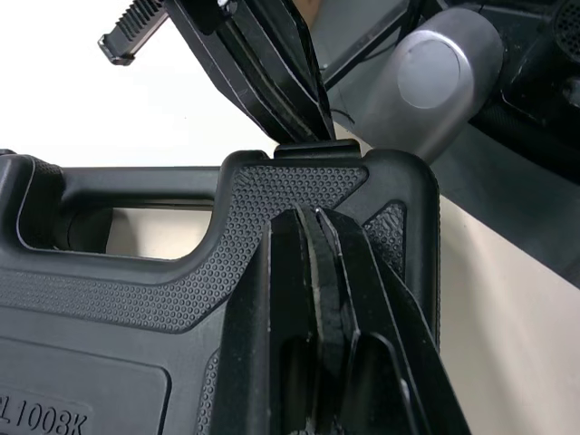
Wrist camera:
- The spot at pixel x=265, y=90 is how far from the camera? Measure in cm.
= 12
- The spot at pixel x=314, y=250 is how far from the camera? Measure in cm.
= 7
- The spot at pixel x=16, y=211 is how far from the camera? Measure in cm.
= 14
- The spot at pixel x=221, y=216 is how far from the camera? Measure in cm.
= 12
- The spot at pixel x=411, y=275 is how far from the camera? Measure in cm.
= 9
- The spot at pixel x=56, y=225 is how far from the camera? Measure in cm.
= 16
